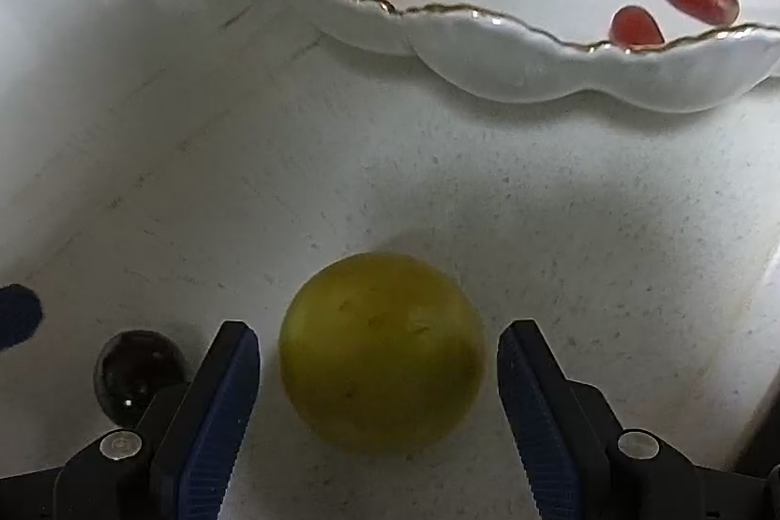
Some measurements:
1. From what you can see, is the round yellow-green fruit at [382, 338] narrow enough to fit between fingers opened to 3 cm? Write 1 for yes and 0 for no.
0
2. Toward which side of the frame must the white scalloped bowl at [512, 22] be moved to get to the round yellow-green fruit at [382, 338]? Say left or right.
left
